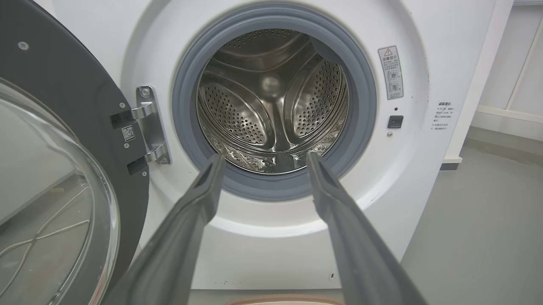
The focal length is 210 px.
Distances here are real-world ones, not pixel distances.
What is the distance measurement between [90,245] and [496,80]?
6.515 ft

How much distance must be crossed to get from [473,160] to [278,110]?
122.5cm

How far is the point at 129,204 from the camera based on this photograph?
0.31 metres

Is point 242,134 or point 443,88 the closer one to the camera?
point 443,88

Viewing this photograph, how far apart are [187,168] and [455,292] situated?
76.5cm

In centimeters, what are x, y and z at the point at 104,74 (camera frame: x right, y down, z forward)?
(-21.0, -9.2, 25.8)

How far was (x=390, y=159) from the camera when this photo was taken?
0.38 m

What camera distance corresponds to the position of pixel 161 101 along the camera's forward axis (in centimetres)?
34.2

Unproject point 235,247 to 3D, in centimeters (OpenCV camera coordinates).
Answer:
(-7.7, 22.5, 46.3)

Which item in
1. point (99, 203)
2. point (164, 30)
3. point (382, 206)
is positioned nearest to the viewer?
point (99, 203)

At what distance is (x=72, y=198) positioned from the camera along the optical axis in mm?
225

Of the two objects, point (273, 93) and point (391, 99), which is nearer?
point (391, 99)

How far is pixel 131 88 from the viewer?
0.33 m

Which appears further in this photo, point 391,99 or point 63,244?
point 391,99

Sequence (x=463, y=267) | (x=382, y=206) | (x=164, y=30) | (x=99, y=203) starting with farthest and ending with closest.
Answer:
1. (x=463, y=267)
2. (x=382, y=206)
3. (x=164, y=30)
4. (x=99, y=203)

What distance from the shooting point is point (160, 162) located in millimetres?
386

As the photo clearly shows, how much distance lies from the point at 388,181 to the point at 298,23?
318 millimetres

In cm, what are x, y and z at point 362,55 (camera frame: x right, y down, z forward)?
(14.0, -13.8, 30.7)

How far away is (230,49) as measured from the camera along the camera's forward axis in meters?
0.65

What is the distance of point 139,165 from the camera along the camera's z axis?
32.7cm

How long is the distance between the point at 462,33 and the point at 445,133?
15.2 centimetres

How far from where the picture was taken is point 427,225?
0.75 m

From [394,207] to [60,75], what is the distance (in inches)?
21.79
